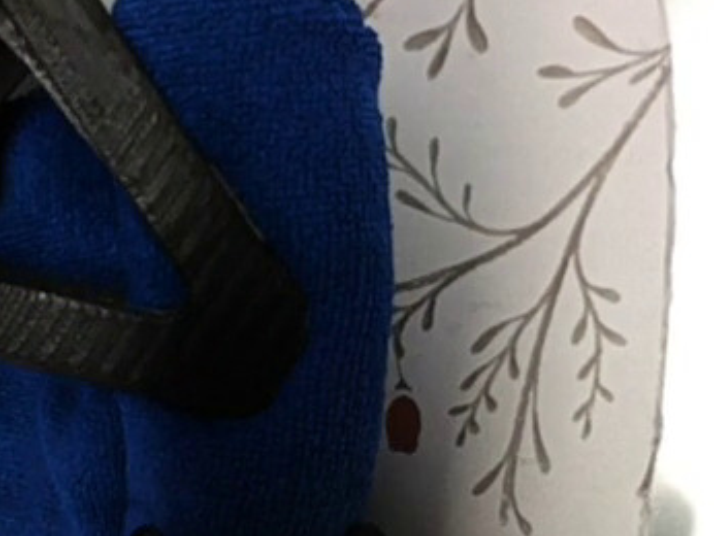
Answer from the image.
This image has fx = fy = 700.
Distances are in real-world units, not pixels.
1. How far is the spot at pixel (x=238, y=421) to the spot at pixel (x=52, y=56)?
It comes to 4.9 centimeters.
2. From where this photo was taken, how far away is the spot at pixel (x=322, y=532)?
About 8.9 centimeters.
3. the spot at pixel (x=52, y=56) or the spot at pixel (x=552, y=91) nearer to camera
That's the spot at pixel (x=52, y=56).
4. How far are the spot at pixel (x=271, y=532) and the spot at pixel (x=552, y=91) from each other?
Best guess: 7.2 centimeters.
